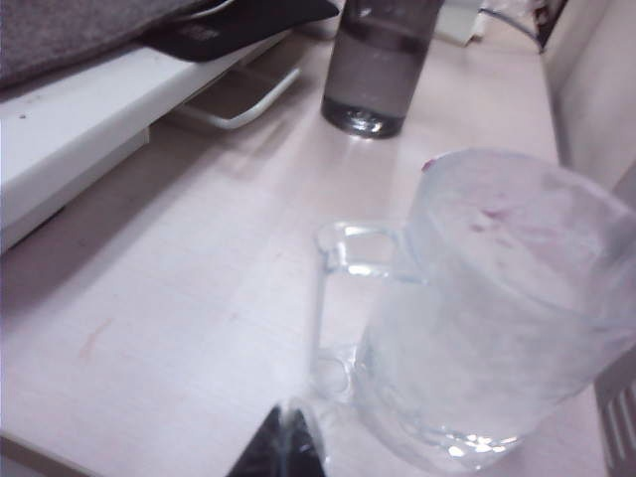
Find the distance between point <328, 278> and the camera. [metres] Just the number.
0.236
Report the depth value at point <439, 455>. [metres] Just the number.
0.168
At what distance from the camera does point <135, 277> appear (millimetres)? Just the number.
212
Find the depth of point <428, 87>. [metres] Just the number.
0.458
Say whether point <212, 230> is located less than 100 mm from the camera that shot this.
Nope.
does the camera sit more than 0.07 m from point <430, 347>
Yep.
